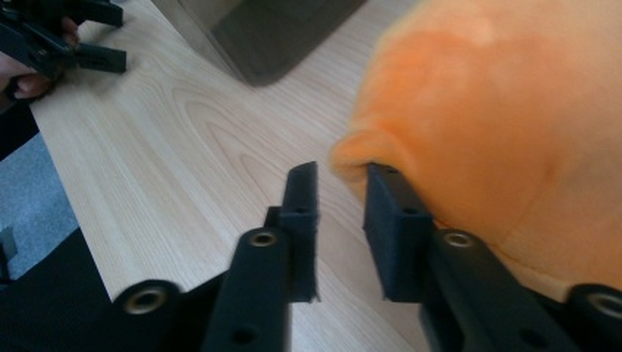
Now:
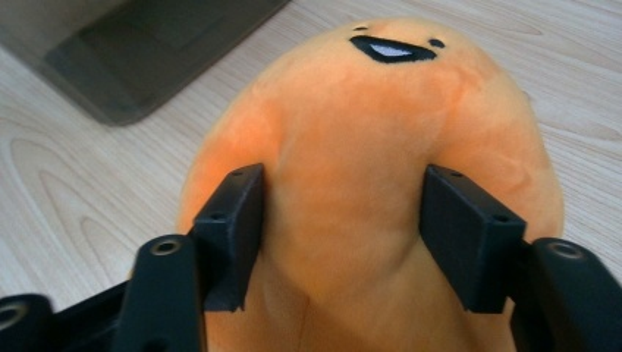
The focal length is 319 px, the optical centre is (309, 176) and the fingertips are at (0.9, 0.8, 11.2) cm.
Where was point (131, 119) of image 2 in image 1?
[270, 80]
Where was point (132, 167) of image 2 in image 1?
[275, 117]
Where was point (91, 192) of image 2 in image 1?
[245, 136]
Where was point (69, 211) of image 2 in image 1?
[231, 151]
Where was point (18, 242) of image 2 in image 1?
[199, 172]
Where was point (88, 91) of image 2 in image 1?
[236, 61]
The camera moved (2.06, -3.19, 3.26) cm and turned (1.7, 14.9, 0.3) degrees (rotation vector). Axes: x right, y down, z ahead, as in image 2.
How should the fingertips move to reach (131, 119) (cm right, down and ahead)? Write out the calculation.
Same point in image 1: (270, 80)
Lens distortion: small
Without the rotation = (270, 80) rotated by (-1.7, -14.9, -0.3) degrees = (181, 84)
Shift in x = 181 − 131 = 50 px
Pixels from centre = 181 − 309 = -128 px
Depth = (focal length × move right − pixels from centre × move ahead) / shift = (319 × 2.06 − (-128) × 3.26) / 50 = (657.14 − (-417.28)) / 50 = 1074.42 / 50 = 21.5 cm
Right of the camera ≈ -12.2 cm
Down from the camera ≈ -3.9 cm
Offset = (right, down, depth) − fingertips = (-12.2, -3.9, 21.5) − (0.9, 0.8, 11.2) = (-13.1, -4.7, 10.3) cm
Between the fingers? no
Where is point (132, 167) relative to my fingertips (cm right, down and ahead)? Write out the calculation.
Same point in image 1: (275, 117)
Lens distortion: small
Without the rotation = (275, 117) rotated by (-1.7, -14.9, -0.3) degrees = (187, 124)
Shift in x = 187 − 132 = 55 px
Pixels from centre = 187 − 309 = -122 px
Depth = (focal length × move right − pixels from centre × move ahead) / shift = (319 × 2.06 − (-122) × 3.26) / 55 = (657.14 − (-397.72)) / 55 = 1054.86 / 55 = 19.2 cm
Right of the camera = (x − centre x) × depth / focal length = (132 − 309) × 19.2 / 319 = -10.7 cm
Down from the camera = (y − centre y) × depth / focal length = (167 − 176) × 19.2 / 319 = -0.5 cm
Offset = (right, down, depth) − fingertips = (-10.7, -0.5, 19.2) − (0.9, 0.8, 11.2) = (-11.6, -1.3, 8.0) cm
Between the fingers? no
